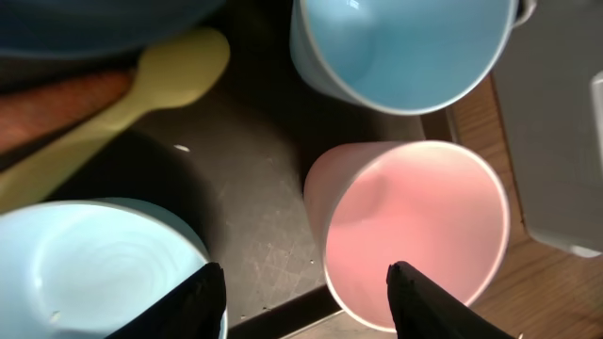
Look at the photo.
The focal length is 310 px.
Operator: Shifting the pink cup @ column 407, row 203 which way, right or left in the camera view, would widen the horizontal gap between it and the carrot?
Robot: right
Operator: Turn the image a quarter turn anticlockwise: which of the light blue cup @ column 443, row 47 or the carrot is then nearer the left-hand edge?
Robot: the light blue cup
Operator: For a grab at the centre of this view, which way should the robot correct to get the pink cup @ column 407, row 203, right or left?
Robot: right
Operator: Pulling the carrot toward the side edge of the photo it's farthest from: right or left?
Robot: right
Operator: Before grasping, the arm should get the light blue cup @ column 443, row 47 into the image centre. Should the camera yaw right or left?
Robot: right
